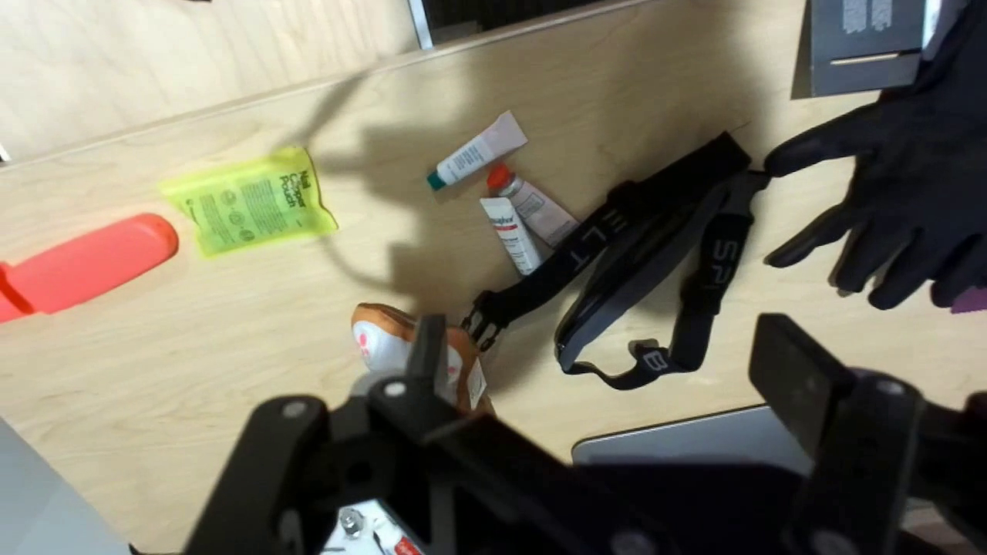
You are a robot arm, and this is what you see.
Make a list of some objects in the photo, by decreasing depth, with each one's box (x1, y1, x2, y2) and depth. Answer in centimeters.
1. gray laptop: [572, 405, 812, 475], 52.2 cm
2. black belt: [463, 133, 770, 390], 39.8 cm
3. small tube: [487, 163, 578, 249], 38.9 cm
4. small tube: [480, 197, 542, 275], 38.0 cm
5. yellow packet: [159, 147, 338, 257], 37.3 cm
6. small tube: [426, 111, 527, 191], 36.3 cm
7. black glove: [765, 0, 987, 309], 36.2 cm
8. dark gray cardboard box: [793, 0, 925, 98], 33.4 cm

